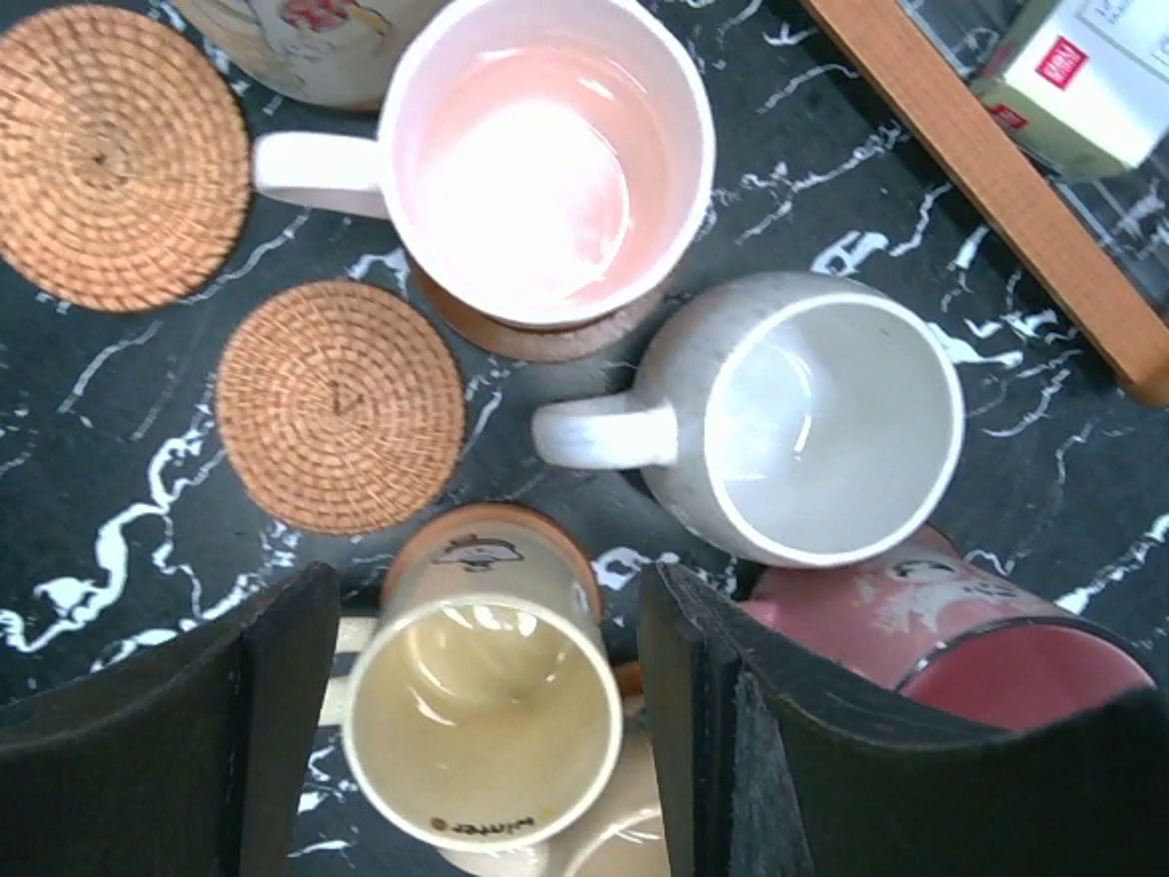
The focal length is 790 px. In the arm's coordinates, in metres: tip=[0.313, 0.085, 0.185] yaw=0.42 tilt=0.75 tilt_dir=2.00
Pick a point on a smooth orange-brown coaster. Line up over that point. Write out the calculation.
Smooth orange-brown coaster: pixel (499, 339)
Going straight down, the gripper lands at: (502, 476)
Offset right in the image ~ -0.001 m
Offset up in the image ~ 0.054 m
Image right, in the arm's axes = (cos(yaw), sin(yaw)) = (cos(0.42), sin(0.42)) = (0.913, 0.408)
Image up, in the arm's axes = (-sin(yaw), cos(yaw)) = (-0.408, 0.913)
Move = offset right * image right + offset up * image up = -0.001 * (0.913, 0.408) + 0.054 * (-0.408, 0.913) = (-0.023, 0.049) m
Target = tip + move = (0.313, 0.085) + (-0.023, 0.049) = (0.290, 0.134) m
Distance to move = sqrt((-0.023)**2 + 0.049**2) = 0.054 m
Lined up before moving (within 0.02 m)? 0.054 >= 0.02, so no
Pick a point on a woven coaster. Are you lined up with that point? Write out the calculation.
Woven coaster: pixel (99, 135)
Going straight down, the gripper lands at: (502, 476)
Offset right in the image ~ -0.148 m
Offset up in the image ~ 0.127 m
Image right, in the arm's axes = (cos(yaw), sin(yaw)) = (cos(0.42), sin(0.42)) = (0.913, 0.408)
Image up, in the arm's axes = (-sin(yaw), cos(yaw)) = (-0.408, 0.913)
Move = offset right * image right + offset up * image up = -0.148 * (0.913, 0.408) + 0.127 * (-0.408, 0.913) = (-0.187, 0.056) m
Target = tip + move = (0.313, 0.085) + (-0.187, 0.056) = (0.126, 0.141) m
Distance to move = sqrt((-0.187)**2 + 0.056**2) = 0.195 m
Lined up (within 0.02 m)? 0.195 >= 0.02, so no
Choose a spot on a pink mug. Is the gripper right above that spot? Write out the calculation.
Pink mug: pixel (935, 629)
Going straight down, the gripper lands at: (502, 476)
Offset right in the image ~ 0.117 m
Offset up in the image ~ -0.027 m
Image right, in the arm's axes = (cos(yaw), sin(yaw)) = (cos(0.42), sin(0.42)) = (0.913, 0.408)
Image up, in the arm's axes = (-sin(yaw), cos(yaw)) = (-0.408, 0.913)
Move = offset right * image right + offset up * image up = 0.117 * (0.913, 0.408) + (-0.027) * (-0.408, 0.913) = (0.118, 0.023) m
Target = tip + move = (0.313, 0.085) + (0.118, 0.023) = (0.431, 0.108) m
Distance to move = sqrt(0.118**2 + 0.023**2) = 0.120 m
Lined up (within 0.02 m)? 0.120 >= 0.02, so no
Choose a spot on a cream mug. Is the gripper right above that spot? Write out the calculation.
Cream mug: pixel (477, 709)
Going straight down, the gripper lands at: (502, 476)
Offset right in the image ~ -0.009 m
Offset up in the image ~ -0.094 m
Image right, in the arm's axes = (cos(yaw), sin(yaw)) = (cos(0.42), sin(0.42)) = (0.913, 0.408)
Image up, in the arm's axes = (-sin(yaw), cos(yaw)) = (-0.408, 0.913)
Move = offset right * image right + offset up * image up = -0.009 * (0.913, 0.408) + (-0.094) * (-0.408, 0.913) = (0.030, -0.089) m
Target = tip + move = (0.313, 0.085) + (0.030, -0.089) = (0.343, -0.004) m
Distance to move = sqrt(0.030**2 + (-0.089)**2) = 0.094 m
Lined up (within 0.02 m)? 0.094 >= 0.02, so no
